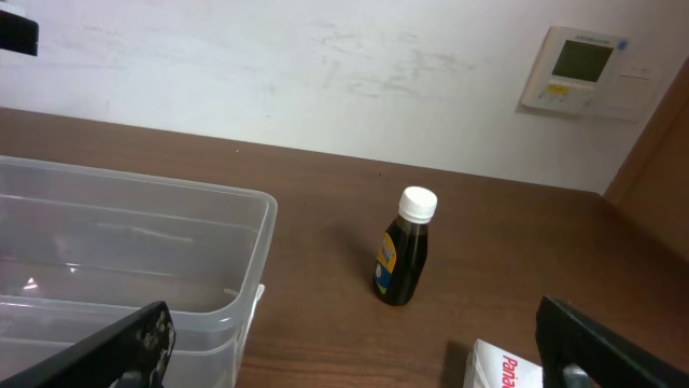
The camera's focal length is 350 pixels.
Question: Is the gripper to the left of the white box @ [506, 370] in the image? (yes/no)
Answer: yes

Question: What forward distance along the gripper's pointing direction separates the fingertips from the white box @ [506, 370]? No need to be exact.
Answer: 0.11 m

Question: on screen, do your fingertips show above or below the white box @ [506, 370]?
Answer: above

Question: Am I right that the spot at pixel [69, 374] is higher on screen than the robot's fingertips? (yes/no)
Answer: no

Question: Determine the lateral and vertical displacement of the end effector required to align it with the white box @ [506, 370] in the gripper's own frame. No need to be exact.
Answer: right: 0.12 m, then down: 0.16 m

